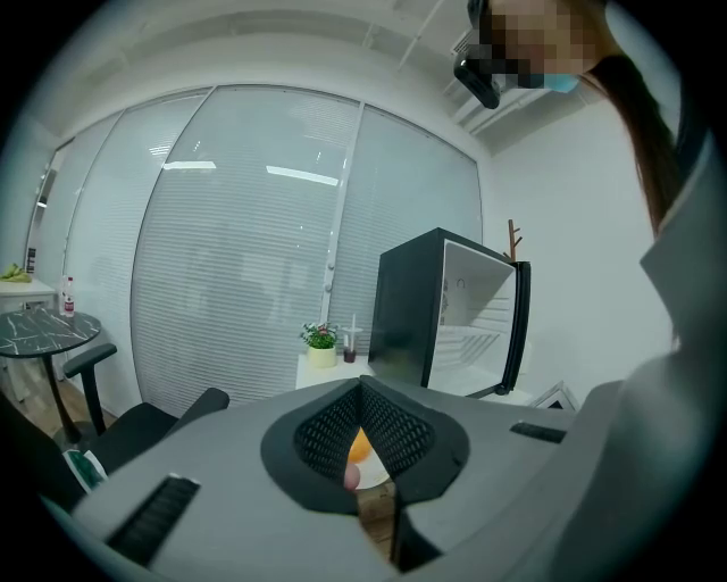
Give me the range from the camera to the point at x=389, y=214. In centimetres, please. Roughly 89.2cm from the viewpoint.
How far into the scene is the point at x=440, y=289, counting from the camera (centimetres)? Around 37.1cm.
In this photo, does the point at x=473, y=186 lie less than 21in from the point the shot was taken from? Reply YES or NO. NO.
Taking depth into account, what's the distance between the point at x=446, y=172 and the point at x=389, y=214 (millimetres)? roughly 682mm
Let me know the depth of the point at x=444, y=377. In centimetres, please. Approximately 51.2cm.
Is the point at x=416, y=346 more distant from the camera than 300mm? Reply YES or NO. YES.
